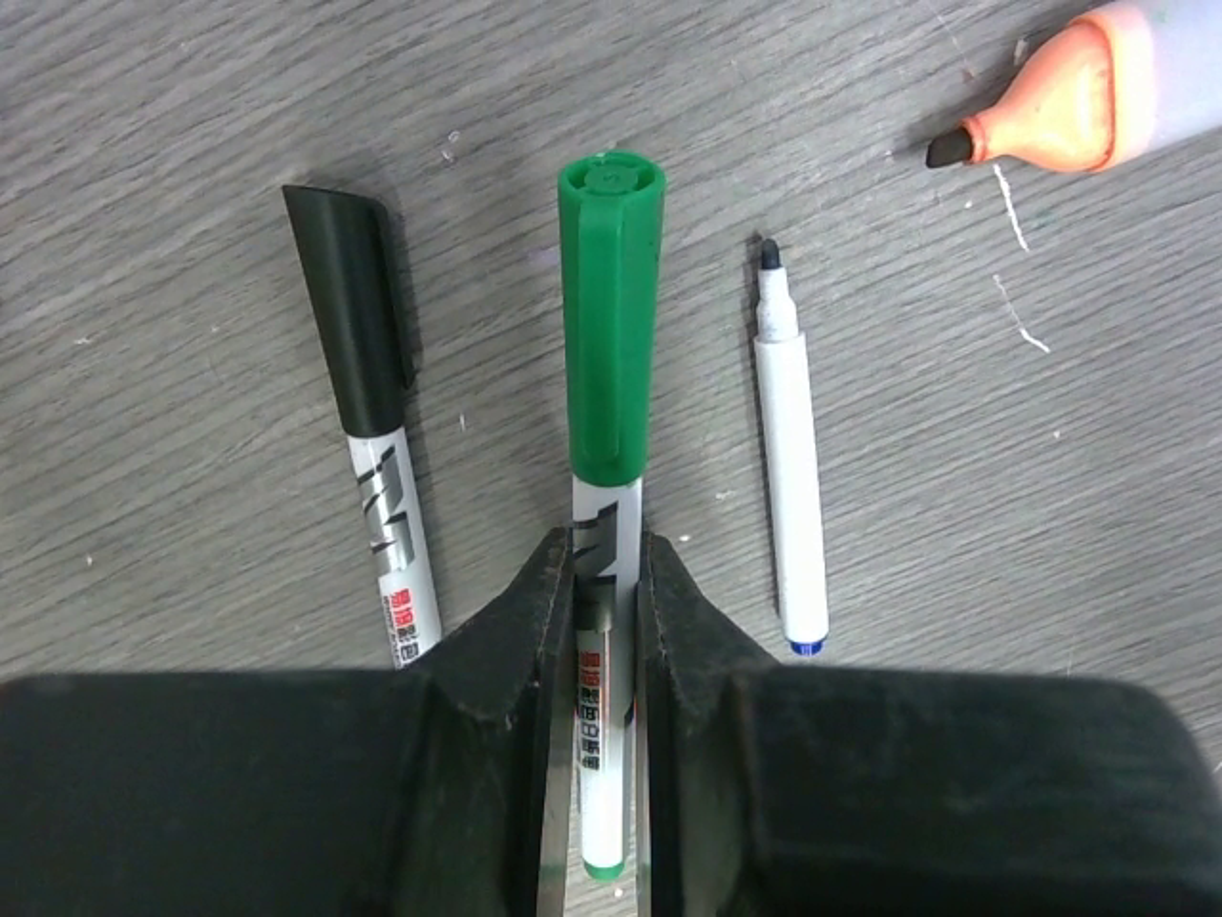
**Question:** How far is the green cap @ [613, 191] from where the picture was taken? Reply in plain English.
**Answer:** It's 83 millimetres away.

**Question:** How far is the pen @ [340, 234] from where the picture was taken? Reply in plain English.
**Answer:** It's 115 millimetres away.

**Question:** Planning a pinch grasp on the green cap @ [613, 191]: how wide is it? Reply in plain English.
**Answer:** About 11 millimetres.

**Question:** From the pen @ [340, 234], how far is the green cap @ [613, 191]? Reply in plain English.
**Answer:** Close to 53 millimetres.

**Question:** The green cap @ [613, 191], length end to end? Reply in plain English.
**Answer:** About 41 millimetres.

